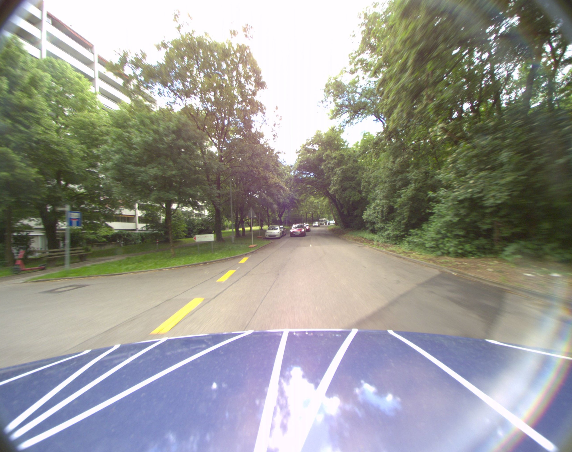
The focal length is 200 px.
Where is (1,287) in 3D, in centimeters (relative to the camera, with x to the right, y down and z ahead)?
(-1038, 224, 737)

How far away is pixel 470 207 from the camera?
7.03 metres

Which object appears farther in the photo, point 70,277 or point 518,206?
point 70,277

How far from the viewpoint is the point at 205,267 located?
924cm

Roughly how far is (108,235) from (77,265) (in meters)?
19.1

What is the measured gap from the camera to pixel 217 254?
12145 mm

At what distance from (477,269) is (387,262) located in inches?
116

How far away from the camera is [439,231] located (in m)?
9.02

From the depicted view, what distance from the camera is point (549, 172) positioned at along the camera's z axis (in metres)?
5.18

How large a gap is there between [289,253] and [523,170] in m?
10.3

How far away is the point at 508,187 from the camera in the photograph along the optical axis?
536 cm

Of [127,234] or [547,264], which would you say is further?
[127,234]

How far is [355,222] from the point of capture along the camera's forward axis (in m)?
25.5

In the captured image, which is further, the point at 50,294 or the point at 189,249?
the point at 189,249

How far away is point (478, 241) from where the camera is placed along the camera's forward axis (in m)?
7.81

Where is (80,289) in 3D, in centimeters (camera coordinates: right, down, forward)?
(-638, 197, 627)

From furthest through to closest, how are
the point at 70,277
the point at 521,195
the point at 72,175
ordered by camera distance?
the point at 72,175, the point at 70,277, the point at 521,195

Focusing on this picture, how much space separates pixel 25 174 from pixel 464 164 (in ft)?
61.1

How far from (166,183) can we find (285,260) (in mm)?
8105

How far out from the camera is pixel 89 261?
44.7 feet

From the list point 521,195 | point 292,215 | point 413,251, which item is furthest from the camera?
point 292,215

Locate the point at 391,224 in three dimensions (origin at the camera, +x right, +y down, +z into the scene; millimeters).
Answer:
(7319, -103, 14029)

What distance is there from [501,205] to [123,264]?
15593mm
